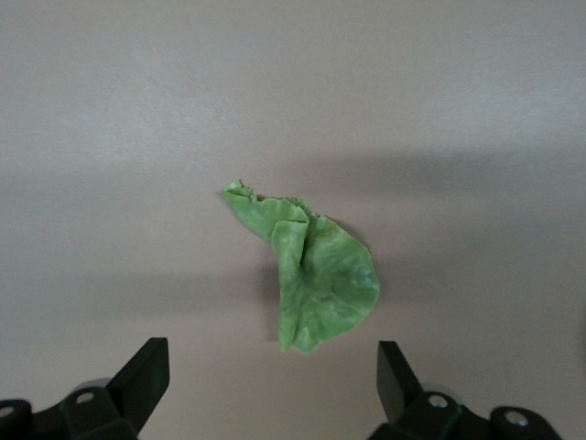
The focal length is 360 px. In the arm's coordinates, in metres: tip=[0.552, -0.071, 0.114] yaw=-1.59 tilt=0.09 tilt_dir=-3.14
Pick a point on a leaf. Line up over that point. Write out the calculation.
Leaf: pixel (330, 289)
Spot straight below the gripper: (281, 284)
Error right in the image: about 0.037 m
Error up in the image: about -0.010 m
Image right, in the arm's axes = (cos(yaw), sin(yaw)) = (cos(-1.59), sin(-1.59)) = (-0.019, -1.000)
Image up, in the arm's axes = (-sin(yaw), cos(yaw)) = (1.000, -0.019)
Move = error right * image right + error up * image up = 0.037 * (-0.019, -1.000) + (-0.010) * (1.000, -0.019) = (-0.011, -0.037) m
Target = tip + move = (0.552, -0.071) + (-0.011, -0.037) = (0.541, -0.108) m
Distance to move = sqrt((-0.011)^2 + (-0.037)^2) = 0.039 m
Lined up before moving (within 0.02 m)? 0.039 >= 0.02, so no
